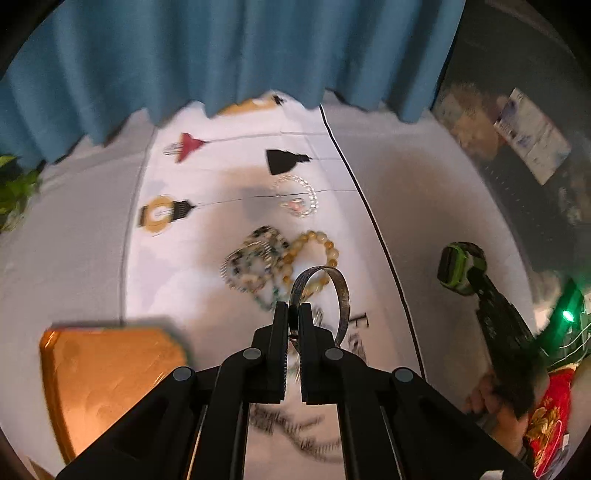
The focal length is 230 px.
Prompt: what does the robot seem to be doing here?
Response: picking up or placing jewelry

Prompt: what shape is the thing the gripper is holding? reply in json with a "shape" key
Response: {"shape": "ring"}

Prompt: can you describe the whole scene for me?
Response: a black gripper holds a silver-coloured band above a pale surface with beaded bracelets and a few small tasselled items laid out on it. there's a shiny orange-gold tray at the lower left and a blue curtain along the top. on the right, someone's hand is by another dark device, near a green light.

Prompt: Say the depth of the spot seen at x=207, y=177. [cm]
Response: 28.9cm

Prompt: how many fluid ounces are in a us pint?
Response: 16 fluid ounces

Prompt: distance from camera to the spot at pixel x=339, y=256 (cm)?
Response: 25.9cm

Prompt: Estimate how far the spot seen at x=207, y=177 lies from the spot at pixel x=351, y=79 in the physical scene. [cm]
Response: 34.2cm

